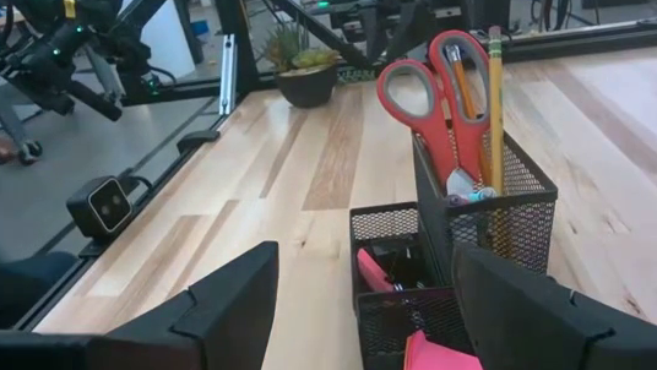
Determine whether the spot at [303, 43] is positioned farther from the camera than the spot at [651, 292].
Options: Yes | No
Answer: Yes
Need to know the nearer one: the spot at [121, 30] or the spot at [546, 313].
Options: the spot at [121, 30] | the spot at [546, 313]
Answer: the spot at [546, 313]
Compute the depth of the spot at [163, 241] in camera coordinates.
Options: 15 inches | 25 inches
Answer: 15 inches
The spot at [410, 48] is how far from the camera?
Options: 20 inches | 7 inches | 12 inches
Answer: 20 inches
